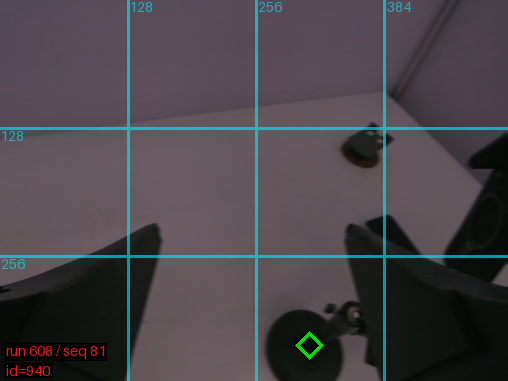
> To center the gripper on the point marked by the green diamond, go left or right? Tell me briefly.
Right!
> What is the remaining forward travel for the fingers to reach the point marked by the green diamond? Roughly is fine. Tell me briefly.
3 centimeters more.
